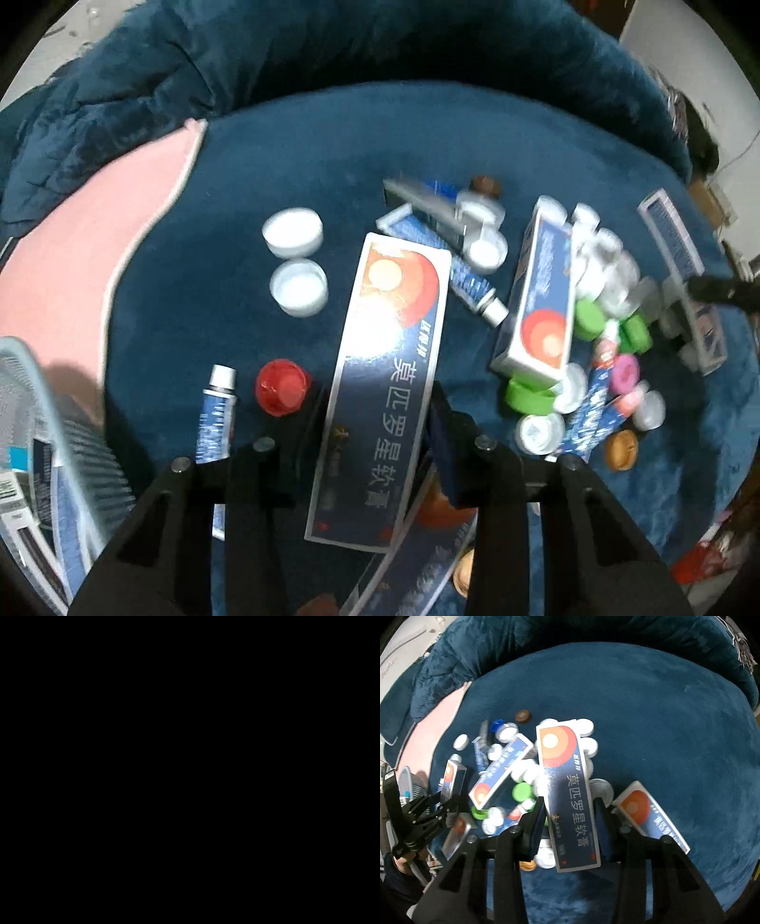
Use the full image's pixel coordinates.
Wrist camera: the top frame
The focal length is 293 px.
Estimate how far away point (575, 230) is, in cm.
19.6
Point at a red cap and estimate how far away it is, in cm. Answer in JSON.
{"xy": [282, 387], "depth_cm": 13.4}
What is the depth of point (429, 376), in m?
0.110
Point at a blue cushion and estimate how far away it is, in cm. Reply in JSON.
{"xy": [285, 157], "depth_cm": 22.2}
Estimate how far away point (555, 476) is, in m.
0.063
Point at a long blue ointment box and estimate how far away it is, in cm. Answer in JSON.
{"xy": [387, 374], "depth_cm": 11.0}
